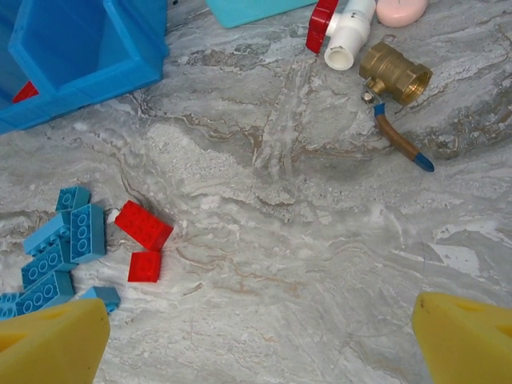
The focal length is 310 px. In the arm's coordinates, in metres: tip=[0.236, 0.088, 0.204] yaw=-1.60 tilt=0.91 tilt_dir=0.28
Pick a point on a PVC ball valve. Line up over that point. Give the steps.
PVC ball valve: pixel (347, 28)
Going straight down, the gripper lands at: (344, 319)
Offset right in the picture ≈ 0.042 m
Offset up in the picture ≈ 0.266 m
Picture right, in the arm's axes = (cos(yaw), sin(yaw)) = (cos(-1.60), sin(-1.60)) = (-0.029, -1.000)
Picture up, in the arm's axes = (-sin(yaw), cos(yaw)) = (1.000, -0.029)
Move = offset right × picture right + offset up × picture up = 0.042 × (-0.029, -1.000) + 0.266 × (1.000, -0.029) = (0.265, -0.050) m
New position = tip + move = (0.236, 0.088) + (0.265, -0.050) = (0.501, 0.038) m
Length of the move = √(0.265² + (-0.050)²) = 0.270 m
Lined up to begin with (within 0.02 m)? 0.270 ≥ 0.02, so no
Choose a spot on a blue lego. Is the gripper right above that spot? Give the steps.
Blue lego: pixel (88, 223)
Going straight down, the gripper lands at: (344, 319)
Offset right in the picture ≈ -0.281 m
Offset up in the picture ≈ 0.111 m
Picture right, in the arm's axes = (cos(yaw), sin(yaw)) = (cos(-1.60), sin(-1.60)) = (-0.029, -1.000)
Picture up, in the arm's axes = (-sin(yaw), cos(yaw)) = (1.000, -0.029)
Move = offset right × picture right + offset up × picture up = -0.281 × (-0.029, -1.000) + 0.111 × (1.000, -0.029) = (0.119, 0.278) m
New position = tip + move = (0.236, 0.088) + (0.119, 0.278) = (0.355, 0.366) m
Length of the move = √(0.119² + 0.278²) = 0.302 m
Lined up (within 0.02 m)? 0.302 ≥ 0.02, so no
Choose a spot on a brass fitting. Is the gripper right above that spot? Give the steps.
Brass fitting: pixel (386, 71)
Going straight down, the gripper lands at: (344, 319)
Offset right in the picture ≈ 0.069 m
Offset up in the picture ≈ 0.207 m
Picture right, in the arm's axes = (cos(yaw), sin(yaw)) = (cos(-1.60), sin(-1.60)) = (-0.029, -1.000)
Picture up, in the arm's axes = (-sin(yaw), cos(yaw)) = (1.000, -0.029)
Move = offset right × picture right + offset up × picture up = 0.069 × (-0.029, -1.000) + 0.207 × (1.000, -0.029) = (0.205, -0.075) m
New position = tip + move = (0.236, 0.088) + (0.205, -0.075) = (0.441, 0.013) m
Length of the move = √(0.205² + (-0.075)²) = 0.218 m
Lined up (within 0.02 m)? 0.218 ≥ 0.02, so no
